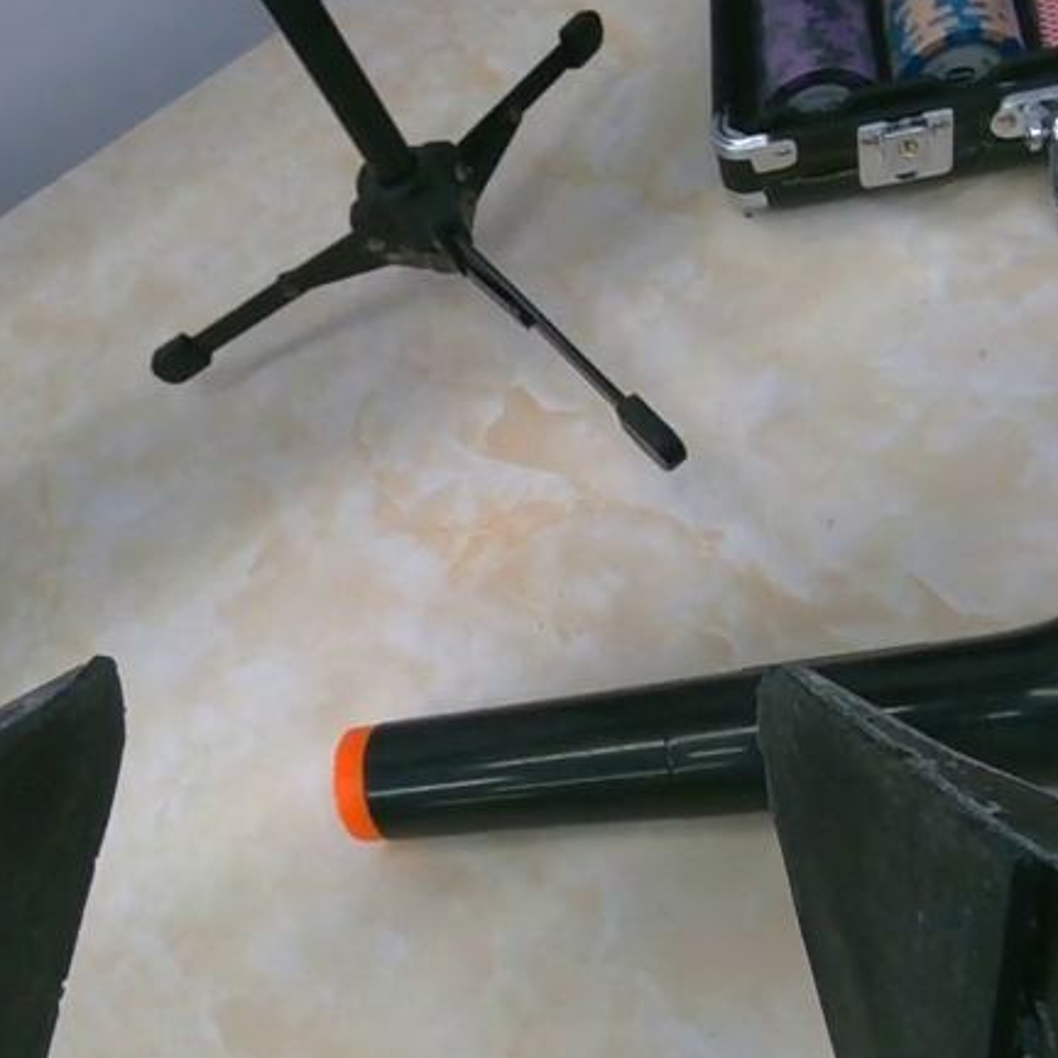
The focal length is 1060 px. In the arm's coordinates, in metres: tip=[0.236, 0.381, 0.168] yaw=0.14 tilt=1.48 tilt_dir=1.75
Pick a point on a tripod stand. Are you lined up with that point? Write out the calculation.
Tripod stand: at (420, 182)
Where the gripper would land if it went straight down: (644, 951)
Offset right in the picture ≈ -0.034 m
Offset up in the picture ≈ 0.211 m
Picture right, in the arm's axes = (cos(yaw), sin(yaw)) = (cos(0.14), sin(0.14)) = (0.990, 0.140)
Picture up, in the arm's axes = (-sin(yaw), cos(yaw)) = (-0.140, 0.990)
Move = offset right × picture right + offset up × picture up = -0.034 × (0.990, 0.140) + 0.211 × (-0.140, 0.990) = (-0.063, 0.204) m
Goal = tip + move = (0.236, 0.381) + (-0.063, 0.204) = (0.173, 0.585) m
Length of the move = √((-0.063)² + 0.204²) = 0.214 m
Lined up (within 0.02 m)? 0.214 ≥ 0.02, so no
